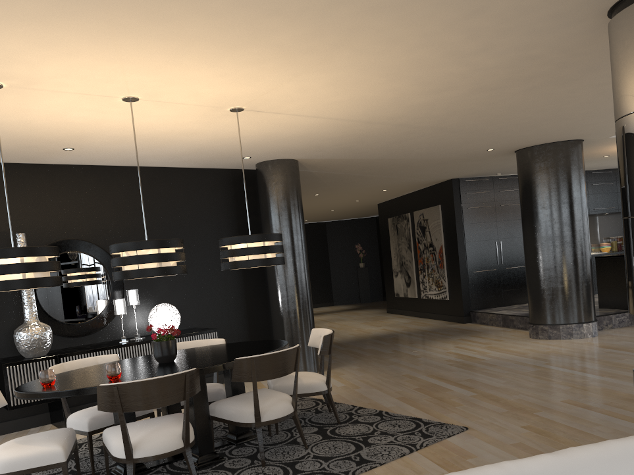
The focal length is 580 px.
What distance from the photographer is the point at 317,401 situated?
5.72 m

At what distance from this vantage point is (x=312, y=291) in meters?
18.6

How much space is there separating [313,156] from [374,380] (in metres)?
2.87

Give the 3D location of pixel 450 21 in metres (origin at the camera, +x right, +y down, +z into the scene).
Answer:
(0.79, -1.27, 3.56)

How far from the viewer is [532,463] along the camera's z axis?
59.6 inches

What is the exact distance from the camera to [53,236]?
20.4ft

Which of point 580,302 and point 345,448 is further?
point 580,302

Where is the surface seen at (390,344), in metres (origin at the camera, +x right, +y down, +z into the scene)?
(1.18, 1.71, 9.17)

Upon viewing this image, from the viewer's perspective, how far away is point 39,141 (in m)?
5.36

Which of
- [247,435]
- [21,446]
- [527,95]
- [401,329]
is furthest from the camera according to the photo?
[401,329]

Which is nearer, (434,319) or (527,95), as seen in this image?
(527,95)

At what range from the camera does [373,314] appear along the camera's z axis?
1438 centimetres

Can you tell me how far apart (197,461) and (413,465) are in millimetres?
1539

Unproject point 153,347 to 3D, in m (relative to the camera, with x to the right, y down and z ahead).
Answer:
(-1.22, 0.81, 4.27)

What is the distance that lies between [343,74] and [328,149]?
8.99ft

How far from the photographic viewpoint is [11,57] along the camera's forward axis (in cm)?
344

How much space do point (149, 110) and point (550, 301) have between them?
6037 millimetres

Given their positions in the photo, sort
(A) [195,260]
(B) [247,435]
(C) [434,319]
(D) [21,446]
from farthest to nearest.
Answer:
(C) [434,319]
(A) [195,260]
(B) [247,435]
(D) [21,446]

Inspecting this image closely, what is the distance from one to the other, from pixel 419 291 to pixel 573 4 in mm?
9536

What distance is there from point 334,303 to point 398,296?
5312 millimetres

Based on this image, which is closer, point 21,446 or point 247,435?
point 21,446

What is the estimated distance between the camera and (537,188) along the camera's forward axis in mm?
8225

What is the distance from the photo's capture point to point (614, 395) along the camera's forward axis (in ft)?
16.2
